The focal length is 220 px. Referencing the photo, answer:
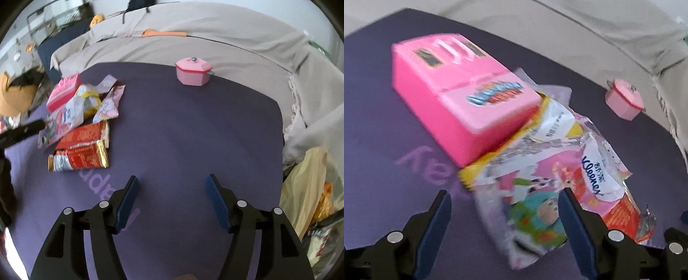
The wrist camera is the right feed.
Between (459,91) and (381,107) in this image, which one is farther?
(381,107)

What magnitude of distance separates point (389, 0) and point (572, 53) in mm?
494

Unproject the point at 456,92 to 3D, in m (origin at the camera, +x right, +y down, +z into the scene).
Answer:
(-0.038, -0.031, 0.136)

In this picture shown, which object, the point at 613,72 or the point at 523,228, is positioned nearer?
the point at 523,228

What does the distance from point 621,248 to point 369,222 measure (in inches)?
5.10

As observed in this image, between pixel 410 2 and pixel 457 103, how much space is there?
47.9cm

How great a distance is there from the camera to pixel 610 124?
287 millimetres

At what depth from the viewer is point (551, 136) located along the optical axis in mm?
169

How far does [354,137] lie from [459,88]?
0.09 m

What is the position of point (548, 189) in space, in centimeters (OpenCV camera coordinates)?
(2.2, 3.2, 14.2)

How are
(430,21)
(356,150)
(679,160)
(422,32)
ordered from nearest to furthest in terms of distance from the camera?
(356,150) < (422,32) < (430,21) < (679,160)

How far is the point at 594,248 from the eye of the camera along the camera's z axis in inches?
2.76

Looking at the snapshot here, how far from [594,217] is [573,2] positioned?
35.36 inches

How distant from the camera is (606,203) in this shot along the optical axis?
0.494 feet

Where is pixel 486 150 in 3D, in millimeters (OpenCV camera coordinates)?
(-21, 7, 152)

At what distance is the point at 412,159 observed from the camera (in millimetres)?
141

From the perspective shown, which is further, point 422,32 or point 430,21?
point 430,21

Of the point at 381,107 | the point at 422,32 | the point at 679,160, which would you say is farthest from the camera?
the point at 679,160

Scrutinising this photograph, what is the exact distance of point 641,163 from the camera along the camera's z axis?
0.26 metres

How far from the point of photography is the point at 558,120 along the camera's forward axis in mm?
180

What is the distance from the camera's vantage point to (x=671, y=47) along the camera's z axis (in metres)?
0.70

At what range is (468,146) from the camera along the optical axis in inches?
5.39

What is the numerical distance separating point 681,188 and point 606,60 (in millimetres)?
416
